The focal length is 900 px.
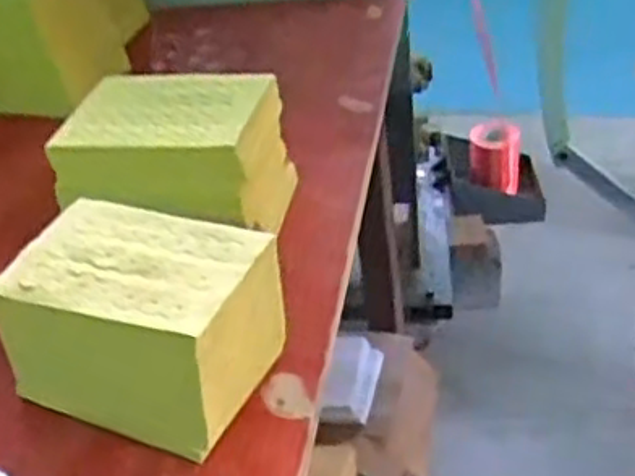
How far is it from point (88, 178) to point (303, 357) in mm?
229

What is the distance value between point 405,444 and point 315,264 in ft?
1.251

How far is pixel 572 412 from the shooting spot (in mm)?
1616

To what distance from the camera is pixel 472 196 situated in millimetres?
1845

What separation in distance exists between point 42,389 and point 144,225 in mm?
131

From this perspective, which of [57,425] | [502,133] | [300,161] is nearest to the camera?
[57,425]

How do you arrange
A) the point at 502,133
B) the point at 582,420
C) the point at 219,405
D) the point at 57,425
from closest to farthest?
the point at 219,405
the point at 57,425
the point at 582,420
the point at 502,133

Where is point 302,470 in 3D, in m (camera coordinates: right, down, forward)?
(-0.010, 0.146, 0.567)

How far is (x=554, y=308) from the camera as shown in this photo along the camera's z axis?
6.194 feet

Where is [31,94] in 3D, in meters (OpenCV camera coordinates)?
(-0.310, -0.155, 0.975)

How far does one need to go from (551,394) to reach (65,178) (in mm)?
1166

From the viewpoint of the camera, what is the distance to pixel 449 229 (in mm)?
1799

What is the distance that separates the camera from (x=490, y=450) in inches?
61.74

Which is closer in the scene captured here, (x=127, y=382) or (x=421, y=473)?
(x=127, y=382)

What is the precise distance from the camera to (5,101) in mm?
983

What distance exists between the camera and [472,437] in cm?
157.2

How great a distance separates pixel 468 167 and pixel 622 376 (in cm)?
55.0

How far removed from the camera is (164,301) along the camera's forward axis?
55.0 cm

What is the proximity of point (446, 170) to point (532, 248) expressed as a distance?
0.814 feet

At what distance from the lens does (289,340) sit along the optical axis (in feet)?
2.130

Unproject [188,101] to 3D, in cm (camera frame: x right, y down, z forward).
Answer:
(-10.3, -11.0, 72.2)

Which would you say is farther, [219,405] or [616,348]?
[616,348]

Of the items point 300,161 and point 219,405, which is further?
point 300,161
